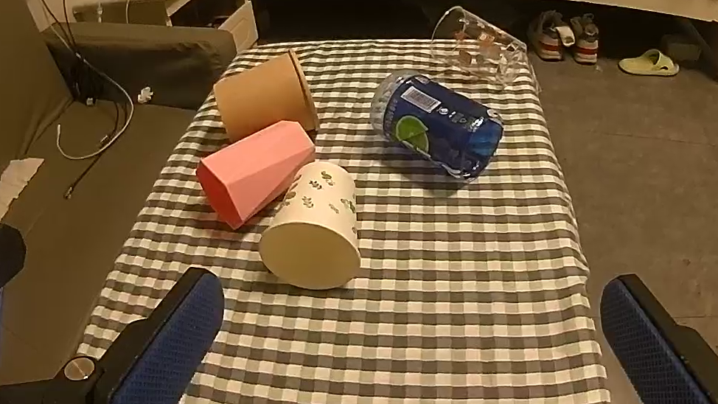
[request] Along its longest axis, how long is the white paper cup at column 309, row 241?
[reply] 9.4 cm or so.
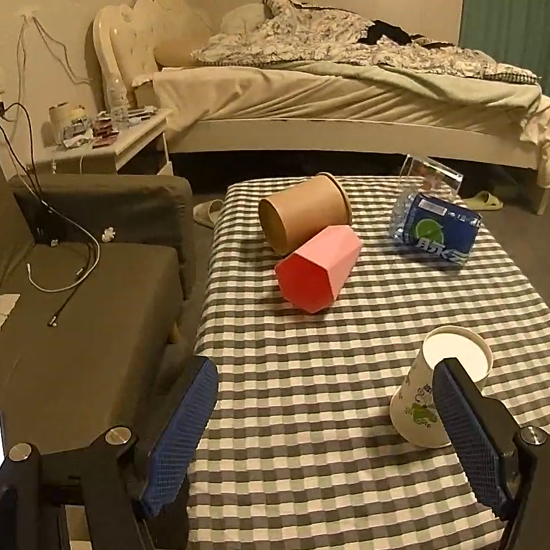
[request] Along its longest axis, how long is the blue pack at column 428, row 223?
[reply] 10.7 cm or so.
